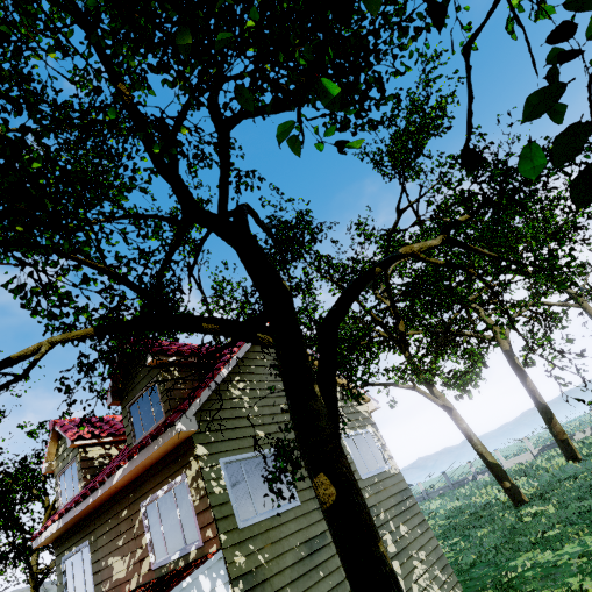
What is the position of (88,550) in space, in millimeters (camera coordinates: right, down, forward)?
(-5737, 7024, 9559)

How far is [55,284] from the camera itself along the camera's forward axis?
890 cm

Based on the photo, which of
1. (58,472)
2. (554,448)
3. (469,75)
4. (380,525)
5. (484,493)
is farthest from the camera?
(554,448)

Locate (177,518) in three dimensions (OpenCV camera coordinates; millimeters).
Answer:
(-2582, 4781, 7627)

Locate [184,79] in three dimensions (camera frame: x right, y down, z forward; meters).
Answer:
(-1.76, -3.32, 5.77)

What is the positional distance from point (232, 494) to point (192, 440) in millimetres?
1392

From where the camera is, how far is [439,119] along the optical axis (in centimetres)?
1981

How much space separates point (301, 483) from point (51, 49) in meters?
9.56

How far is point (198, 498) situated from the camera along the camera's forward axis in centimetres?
724

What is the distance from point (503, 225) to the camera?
8284mm

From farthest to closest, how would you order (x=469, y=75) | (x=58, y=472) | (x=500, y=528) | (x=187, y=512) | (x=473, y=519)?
(x=473, y=519), (x=500, y=528), (x=58, y=472), (x=187, y=512), (x=469, y=75)

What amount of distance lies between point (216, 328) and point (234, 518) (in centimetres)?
484

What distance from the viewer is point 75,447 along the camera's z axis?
35.8 ft

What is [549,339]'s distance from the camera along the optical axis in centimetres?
608

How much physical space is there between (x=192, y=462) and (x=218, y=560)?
72.7 inches

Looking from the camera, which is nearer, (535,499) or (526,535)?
(526,535)

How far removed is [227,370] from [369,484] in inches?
224

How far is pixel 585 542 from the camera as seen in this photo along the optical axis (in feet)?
39.7

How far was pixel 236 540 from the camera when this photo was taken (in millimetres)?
6951

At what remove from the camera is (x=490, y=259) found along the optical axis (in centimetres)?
3326

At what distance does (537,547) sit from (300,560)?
35.0 ft

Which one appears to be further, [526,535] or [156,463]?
[526,535]

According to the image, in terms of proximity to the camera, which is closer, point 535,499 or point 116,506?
point 116,506
